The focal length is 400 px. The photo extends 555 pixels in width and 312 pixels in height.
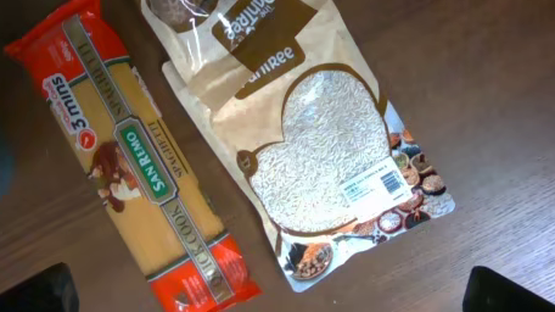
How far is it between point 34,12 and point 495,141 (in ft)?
1.448

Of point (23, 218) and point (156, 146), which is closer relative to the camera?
point (156, 146)

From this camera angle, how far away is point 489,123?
1.101 feet

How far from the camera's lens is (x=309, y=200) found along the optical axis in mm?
334

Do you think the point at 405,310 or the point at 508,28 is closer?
the point at 508,28

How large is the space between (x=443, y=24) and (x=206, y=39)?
20.1 cm

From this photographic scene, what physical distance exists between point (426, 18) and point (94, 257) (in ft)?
1.240

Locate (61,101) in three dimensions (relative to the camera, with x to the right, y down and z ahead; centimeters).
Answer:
(-18.9, -4.7, 34.0)

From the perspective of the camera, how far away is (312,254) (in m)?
0.342

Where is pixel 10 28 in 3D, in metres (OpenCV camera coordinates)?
(-0.262, -0.125, 0.376)

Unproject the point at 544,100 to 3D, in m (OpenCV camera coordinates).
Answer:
(0.223, -0.046, 0.329)

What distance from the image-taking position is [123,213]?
0.342 m

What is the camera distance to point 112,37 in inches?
13.75

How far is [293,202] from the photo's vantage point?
33.6 centimetres

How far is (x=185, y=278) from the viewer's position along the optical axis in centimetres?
34.1

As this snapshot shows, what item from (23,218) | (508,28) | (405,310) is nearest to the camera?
(508,28)

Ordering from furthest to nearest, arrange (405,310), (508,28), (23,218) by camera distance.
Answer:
(23,218), (405,310), (508,28)

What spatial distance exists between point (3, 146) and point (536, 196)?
0.492 metres

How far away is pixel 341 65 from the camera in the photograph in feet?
1.101

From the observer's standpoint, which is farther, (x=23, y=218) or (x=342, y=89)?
(x=23, y=218)

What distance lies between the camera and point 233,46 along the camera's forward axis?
32.5 cm

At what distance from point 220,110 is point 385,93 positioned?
14.3cm

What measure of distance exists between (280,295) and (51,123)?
27.4cm
